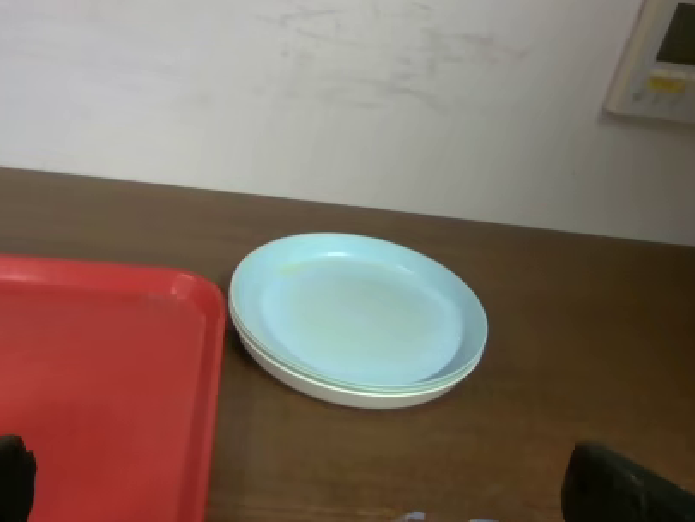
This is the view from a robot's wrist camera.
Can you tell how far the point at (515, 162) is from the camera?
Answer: 25.2 inches
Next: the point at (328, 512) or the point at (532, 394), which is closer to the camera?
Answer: the point at (328, 512)
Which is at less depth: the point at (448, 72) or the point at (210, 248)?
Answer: the point at (210, 248)
